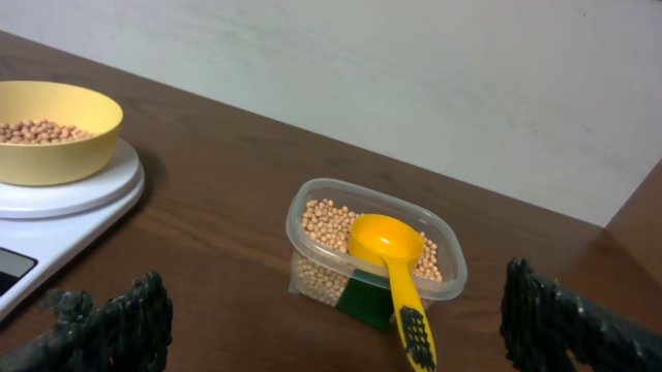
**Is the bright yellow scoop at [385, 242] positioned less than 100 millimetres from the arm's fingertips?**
No

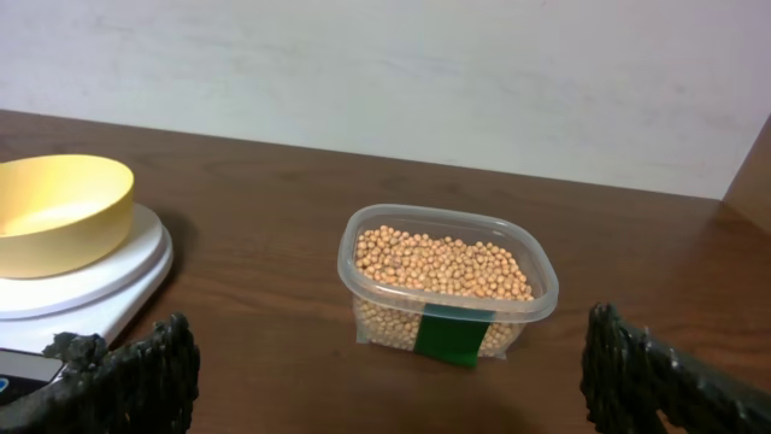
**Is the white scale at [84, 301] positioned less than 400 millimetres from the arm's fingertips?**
Yes

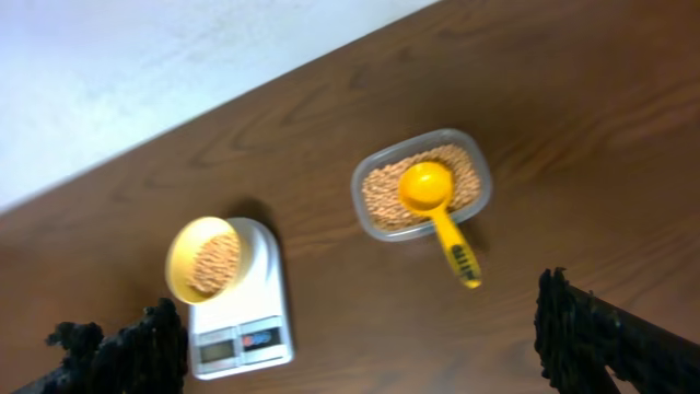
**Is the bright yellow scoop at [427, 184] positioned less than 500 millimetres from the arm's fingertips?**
Yes

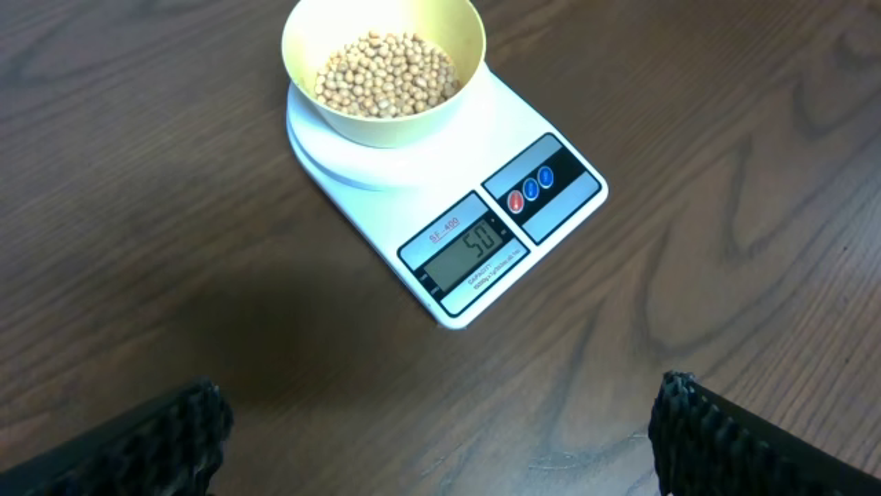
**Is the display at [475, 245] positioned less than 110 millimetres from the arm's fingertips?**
No

